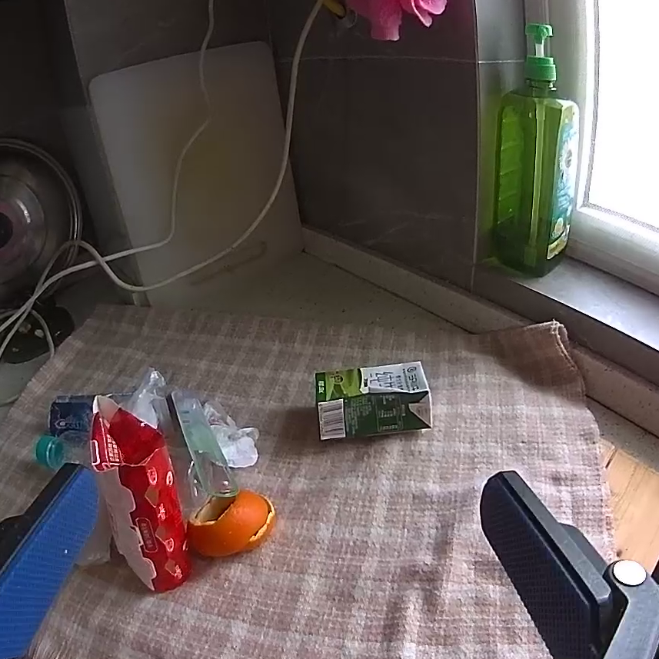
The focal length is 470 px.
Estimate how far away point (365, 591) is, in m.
0.301
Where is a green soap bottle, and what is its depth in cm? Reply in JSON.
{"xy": [539, 124], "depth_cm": 41.8}
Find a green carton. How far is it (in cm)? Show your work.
Position in the image: (359, 399)
Edges: (316, 405), (430, 395)
Size in the image = sqrt((430 - 316)^2 + (405 - 395)^2) = 114 px
Real size ≈ 10.3 cm
Distance from the camera = focal length * real size / size in the image = 470 * 10.3 / 114 = 42.5 cm
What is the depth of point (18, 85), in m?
0.621
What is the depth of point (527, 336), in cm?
47.2
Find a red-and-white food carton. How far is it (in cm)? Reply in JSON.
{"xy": [133, 468], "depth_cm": 27.0}
